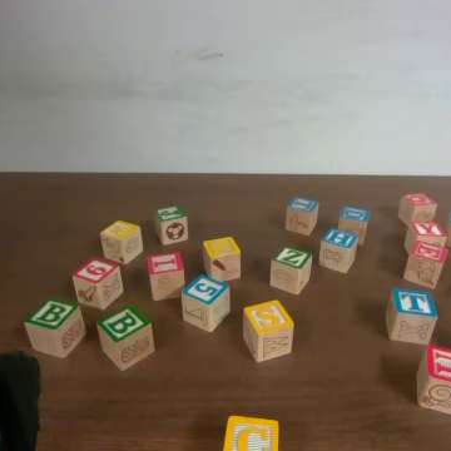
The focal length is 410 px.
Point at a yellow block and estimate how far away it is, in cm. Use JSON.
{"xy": [253, 432], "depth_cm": 23.0}
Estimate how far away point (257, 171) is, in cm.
62.0
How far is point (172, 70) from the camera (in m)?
0.545
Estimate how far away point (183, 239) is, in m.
0.458
